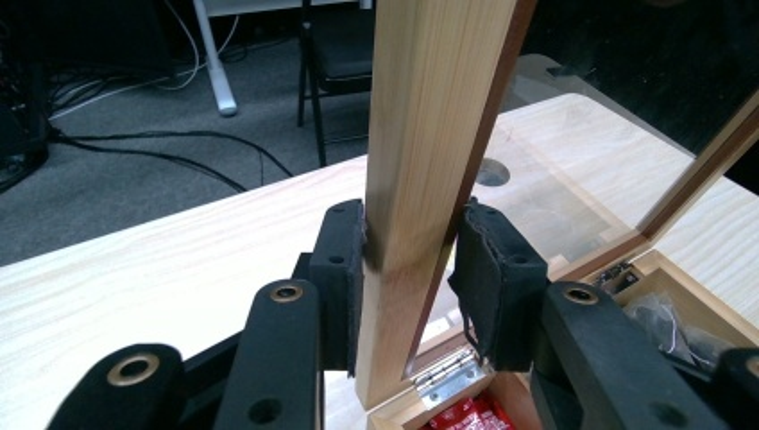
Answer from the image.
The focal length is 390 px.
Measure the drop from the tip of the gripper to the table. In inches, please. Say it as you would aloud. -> seven inches
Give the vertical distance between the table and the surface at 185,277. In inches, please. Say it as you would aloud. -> zero inches
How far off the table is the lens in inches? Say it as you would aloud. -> eleven inches
